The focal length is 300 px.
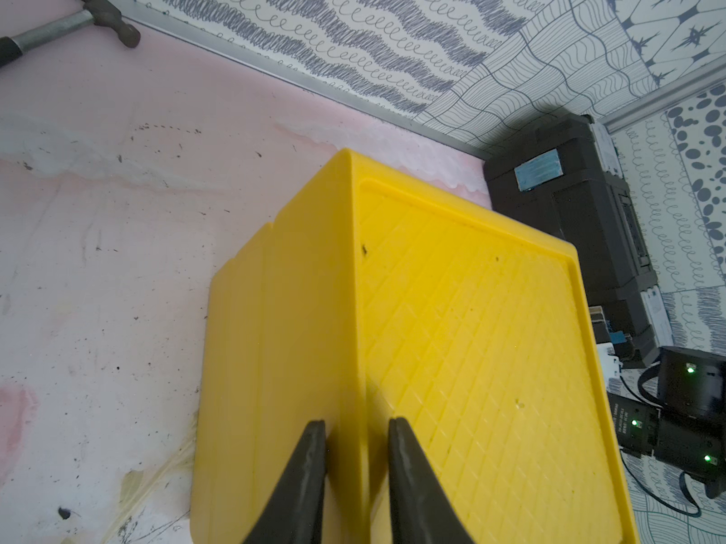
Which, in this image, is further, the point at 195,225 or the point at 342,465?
the point at 195,225

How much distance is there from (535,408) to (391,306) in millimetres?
93

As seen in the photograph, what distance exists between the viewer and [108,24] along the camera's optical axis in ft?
0.874

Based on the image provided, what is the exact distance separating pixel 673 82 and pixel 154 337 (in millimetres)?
888

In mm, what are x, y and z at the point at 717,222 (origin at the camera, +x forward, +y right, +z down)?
(565, 648, -85)

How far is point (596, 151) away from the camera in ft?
1.736

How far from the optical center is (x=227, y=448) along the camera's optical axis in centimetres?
17.3

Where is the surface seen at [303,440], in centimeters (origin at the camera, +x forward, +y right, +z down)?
(8.4, -1.6, 4.3)

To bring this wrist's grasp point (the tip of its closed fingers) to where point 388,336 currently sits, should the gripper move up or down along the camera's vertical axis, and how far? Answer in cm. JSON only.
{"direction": "up", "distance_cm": 2.8}

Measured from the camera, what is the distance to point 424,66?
41.9 cm

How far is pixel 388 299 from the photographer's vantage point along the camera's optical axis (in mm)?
112

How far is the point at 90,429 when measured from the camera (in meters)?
0.211

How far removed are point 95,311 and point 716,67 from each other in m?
0.955

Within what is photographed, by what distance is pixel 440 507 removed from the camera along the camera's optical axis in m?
0.063

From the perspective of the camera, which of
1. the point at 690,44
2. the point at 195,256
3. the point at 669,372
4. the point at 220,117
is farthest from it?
the point at 690,44

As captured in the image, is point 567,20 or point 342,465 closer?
point 342,465

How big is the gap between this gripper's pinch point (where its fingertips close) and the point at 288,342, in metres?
0.048

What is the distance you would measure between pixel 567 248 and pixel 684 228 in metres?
0.637

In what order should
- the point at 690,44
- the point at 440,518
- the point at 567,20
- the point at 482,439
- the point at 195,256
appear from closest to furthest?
1. the point at 440,518
2. the point at 482,439
3. the point at 195,256
4. the point at 567,20
5. the point at 690,44

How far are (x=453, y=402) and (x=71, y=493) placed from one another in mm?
258

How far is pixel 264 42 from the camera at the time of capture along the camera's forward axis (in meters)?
0.354

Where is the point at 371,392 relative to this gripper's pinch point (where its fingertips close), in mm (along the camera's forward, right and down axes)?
(1, 4, -13)

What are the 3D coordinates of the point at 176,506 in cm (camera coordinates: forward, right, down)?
(22.9, -14.1, 16.5)

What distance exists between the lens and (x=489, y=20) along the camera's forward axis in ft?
1.212

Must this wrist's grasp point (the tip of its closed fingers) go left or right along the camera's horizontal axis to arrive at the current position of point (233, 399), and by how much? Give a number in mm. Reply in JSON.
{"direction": "left", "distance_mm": 73}

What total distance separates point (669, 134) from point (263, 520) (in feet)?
2.887

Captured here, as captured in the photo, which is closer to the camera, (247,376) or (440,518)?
(440,518)
